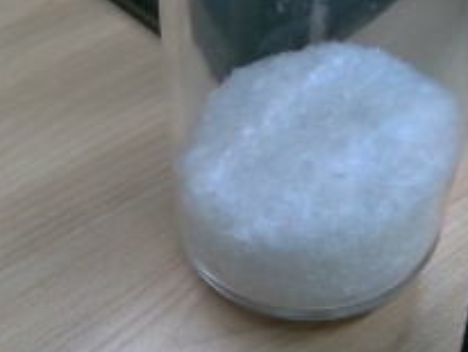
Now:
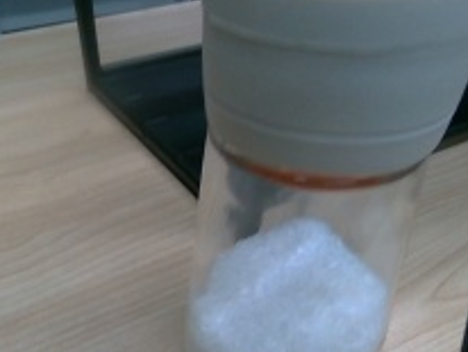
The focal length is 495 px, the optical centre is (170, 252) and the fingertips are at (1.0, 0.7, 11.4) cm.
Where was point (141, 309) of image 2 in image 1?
[127, 192]
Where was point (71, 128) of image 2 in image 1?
[31, 1]
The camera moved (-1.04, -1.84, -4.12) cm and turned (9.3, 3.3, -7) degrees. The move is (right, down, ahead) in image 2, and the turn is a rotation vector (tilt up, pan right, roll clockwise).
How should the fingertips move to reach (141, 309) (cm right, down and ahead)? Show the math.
Same point in image 1: (127, 192)
Lens distortion: small
Corrected for the turn = (127, 192) rotated by (-9.3, -3.3, 7) degrees = (101, 266)
Shift in y = 266 - 309 = -43 px
Pixels from centre = 266 - 252 = 14 px
Depth = (focal length × move down - pixels from centre × move ahead) / shift = (495 × (-1.84) - 14 × (-4.12)) / (-43) = (-910.8 - (-57.68)) / (-43) = -853.12 / (-43) = 19.8 cm
Right of the camera = (x - centre x) × depth / focal length = (141 - 170) × 19.8 / 495 = -1.2 cm
Down from the camera = (y - centre y) × depth / focal length = (309 - 252) × 19.8 / 495 = 2.3 cm
Offset = (right, down, depth) - fingertips = (-1.2, 2.3, 19.8) - (1.0, 0.7, 11.4) = (-2.2, 1.6, 8.4) cm
Between the fingers? no
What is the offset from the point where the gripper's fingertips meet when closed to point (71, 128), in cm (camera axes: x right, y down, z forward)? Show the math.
Same point in image 1: (31, 1)
Lens distortion: small
Corrected for the turn = (31, 1) rotated by (-9.3, -3.3, 7) degrees = (36, 76)
Shift in y = 76 - 128 = -52 px
Pixels from centre = 76 - 252 = -176 px
Depth = (focal length × move down - pixels from centre × move ahead) / shift = (495 × (-1.84) - (-176) × (-4.12)) / (-52) = (-910.8 - 725.12) / (-52) = -1635.92 / (-52) = 31.5 cm
Right of the camera = (x - centre x) × depth / focal length = (71 - 170) × 31.5 / 495 = -6.3 cm
Down from the camera = (y - centre y) × depth / focal length = (128 - 252) × 31.5 / 495 = -7.9 cm
Offset = (right, down, depth) - fingertips = (-6.3, -7.9, 31.5) - (1.0, 0.7, 11.4) = (-7.3, -8.6, 20.1) cm
Between the fingers? no
